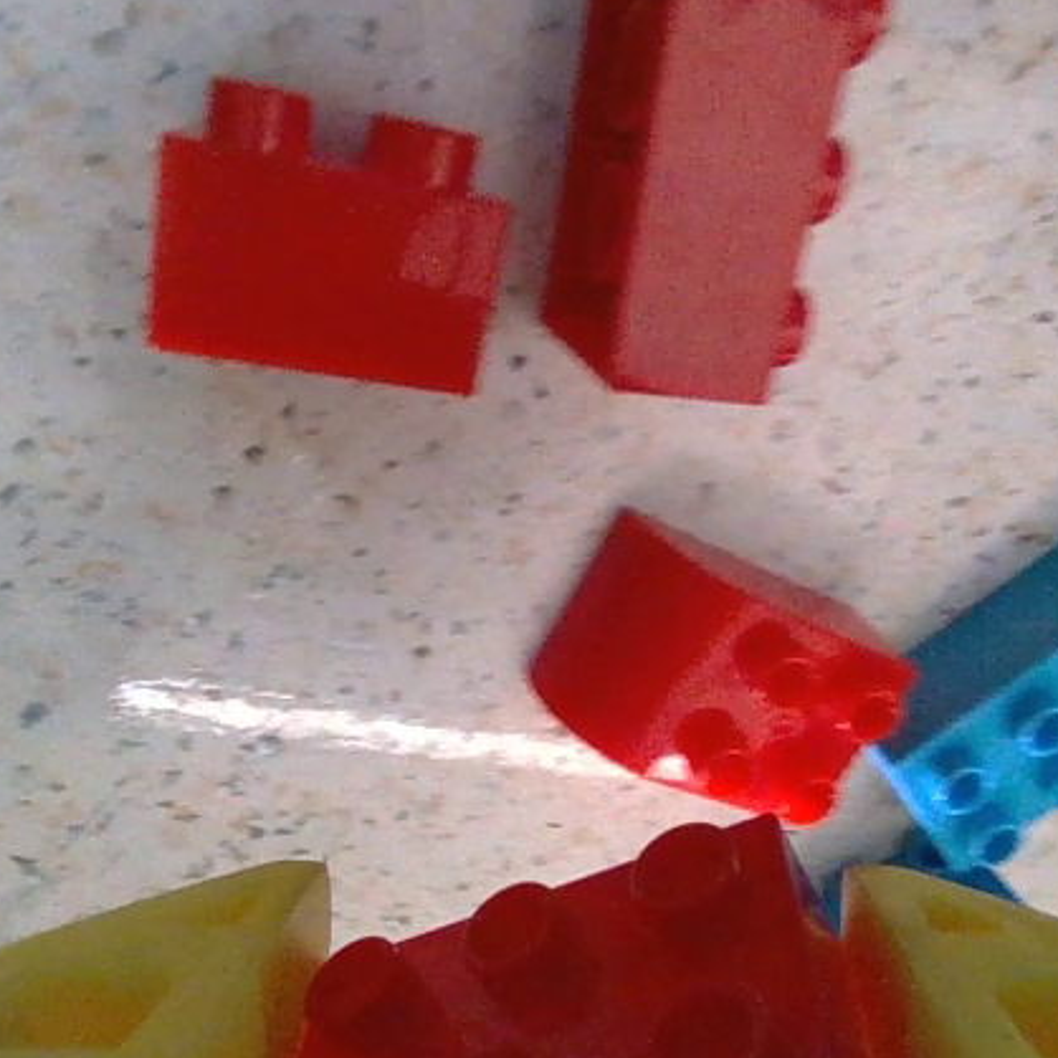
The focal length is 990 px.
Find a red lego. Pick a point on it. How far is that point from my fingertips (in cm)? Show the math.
Where the fingertips would meet: at (580, 917), depth ≈ 9.3 cm
Red lego: at (299, 264), depth ≈ 9.1 cm
Forward = object depth - fingertip depth = 9.1 - 9.3 = -0.2 cm
Right of the fingertips ≈ -2.6 cm
Down from the fingertips ≈ -6.1 cm
Straight-line distance = √(forward² + right² + down²) = √((-0.2)² + (-2.6)² + (-6.1)²) = 6.6 cm
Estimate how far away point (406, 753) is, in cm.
15.4
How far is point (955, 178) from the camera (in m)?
0.135
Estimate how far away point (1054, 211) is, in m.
0.141
